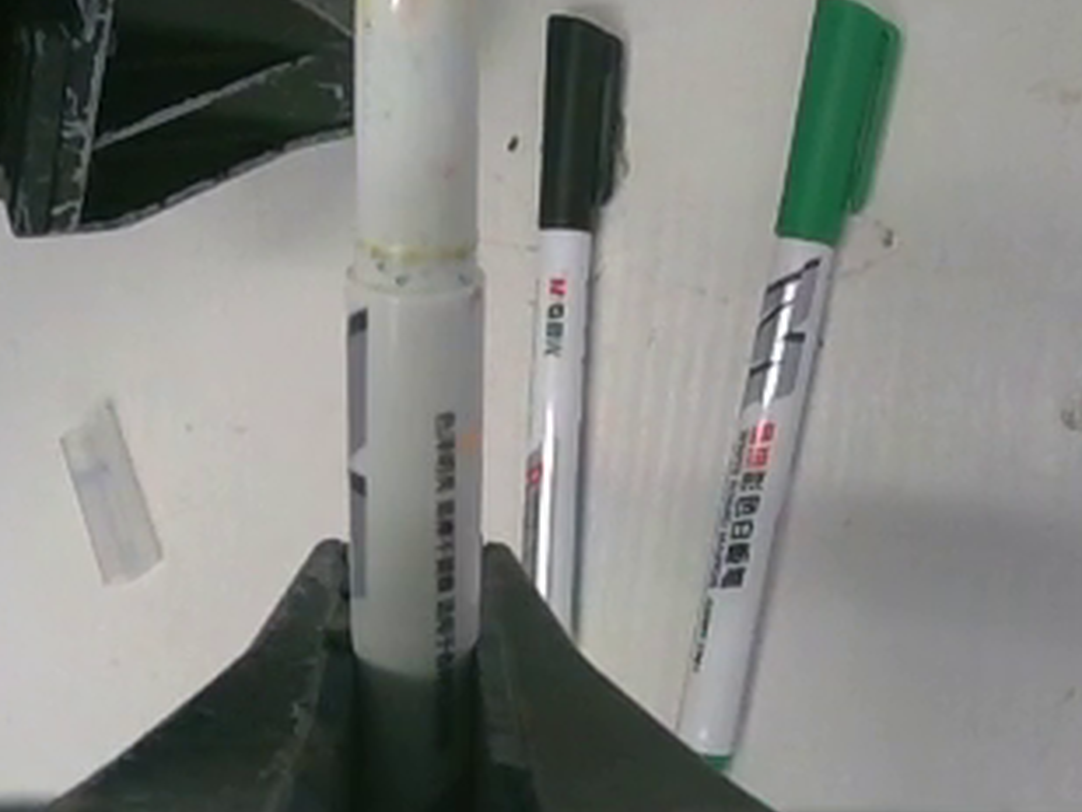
For a person standing where the camera is and facing the same way, which hand, right or left, is nearer to the light green pen cap near (x=852, y=40)?
A. right
B. left
A.
Is the right half of the image free of the light green pen cap near (x=852, y=40)?
A. yes
B. no
B.
